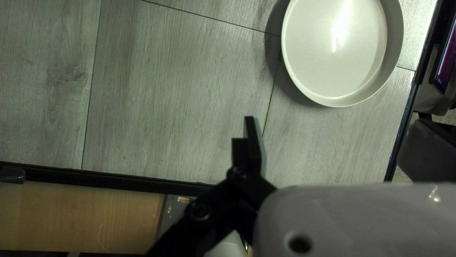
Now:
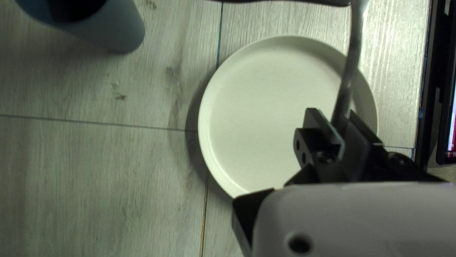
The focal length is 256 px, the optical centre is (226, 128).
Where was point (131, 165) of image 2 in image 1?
[220, 55]
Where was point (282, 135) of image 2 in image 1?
[334, 47]
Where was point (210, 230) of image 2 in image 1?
[271, 115]
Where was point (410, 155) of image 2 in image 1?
[411, 77]
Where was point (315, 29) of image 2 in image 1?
out of view
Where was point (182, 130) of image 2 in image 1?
[263, 31]
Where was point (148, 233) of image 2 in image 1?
[226, 113]
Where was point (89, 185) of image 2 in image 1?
[184, 67]
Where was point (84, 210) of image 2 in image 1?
[178, 88]
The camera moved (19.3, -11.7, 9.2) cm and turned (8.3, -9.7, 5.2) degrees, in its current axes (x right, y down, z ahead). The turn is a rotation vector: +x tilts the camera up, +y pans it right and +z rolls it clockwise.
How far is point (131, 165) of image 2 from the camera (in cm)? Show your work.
Same point in image 1: (220, 55)
Lens distortion: small
Without the rotation = (220, 55) rotated by (-8.3, 9.7, -5.2) degrees = (258, 92)
Shift in x = 258 - 131 = 127 px
Pixels from centre = 258 - 226 = 32 px
Depth = (focal length * move right - pixels from centre * move ahead) / shift = (256 * 19.3 - 32 * 9.2) / 127 = (4940.8 - 294.4) / 127 = 4646.4 / 127 = 36.6 cm
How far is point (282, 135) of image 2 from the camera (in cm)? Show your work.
Same point in image 1: (334, 47)
Lens distortion: small
Without the rotation = (334, 47) rotated by (-8.3, 9.7, -5.2) degrees = (377, 69)
Shift in x = 377 - 282 = 95 px
Pixels from centre = 377 - 226 = 151 px
Depth = (focal length * move right - pixels from centre * move ahead) / shift = (256 * 19.3 - 151 * 9.2) / 95 = (4940.8 - 1389.2) / 95 = 3551.6 / 95 = 37.4 cm
